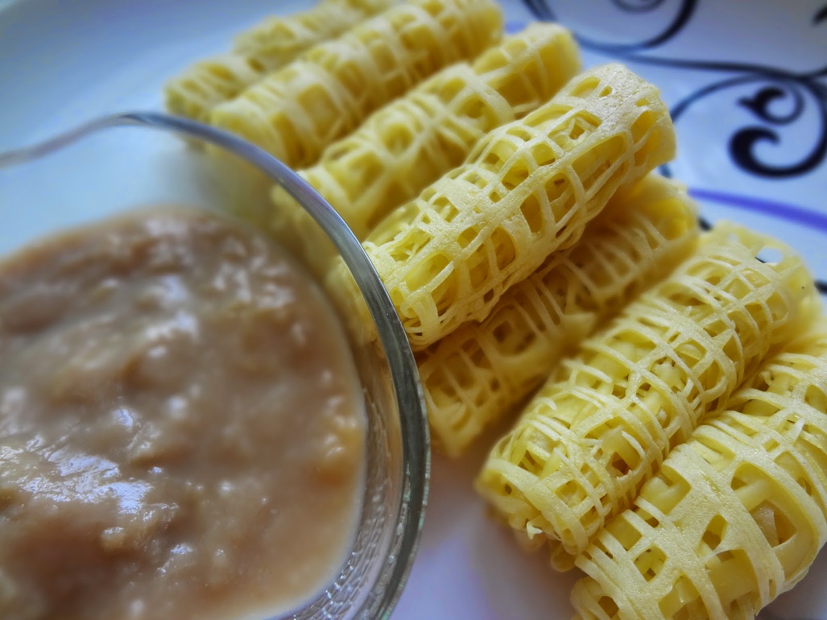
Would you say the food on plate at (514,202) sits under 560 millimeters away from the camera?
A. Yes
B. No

A. Yes

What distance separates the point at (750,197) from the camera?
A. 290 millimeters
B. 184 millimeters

A. 290 millimeters

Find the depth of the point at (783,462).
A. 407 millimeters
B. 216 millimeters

B. 216 millimeters

